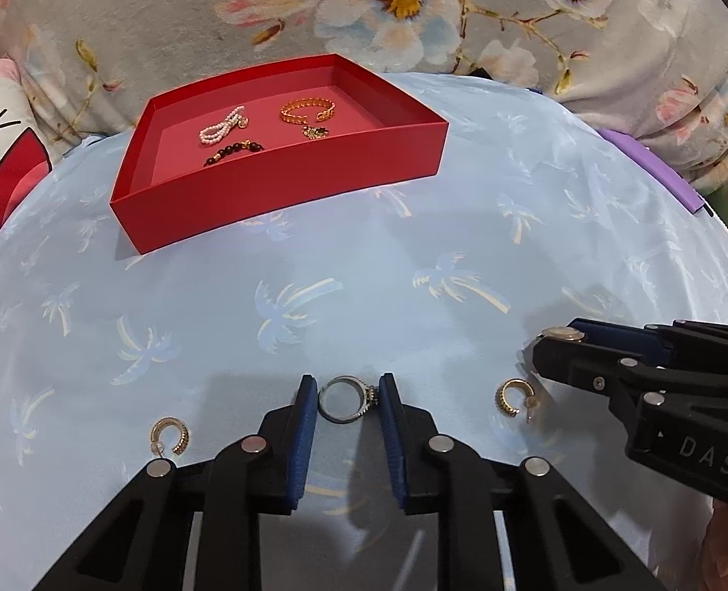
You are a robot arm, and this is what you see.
* **the red tray seen at (253, 196) range from camera (centimetres):** 19.3
* **pixel (277, 137) vs pixel (295, 237) farther:** pixel (277, 137)
* **viewer distance to the pale blue sheet seen at (346, 285) (centimetres):** 16.7
* **pixel (236, 553) vs pixel (534, 408) nearer:** pixel (236, 553)
* **pixel (110, 466) z-depth (centimetres):** 9.3
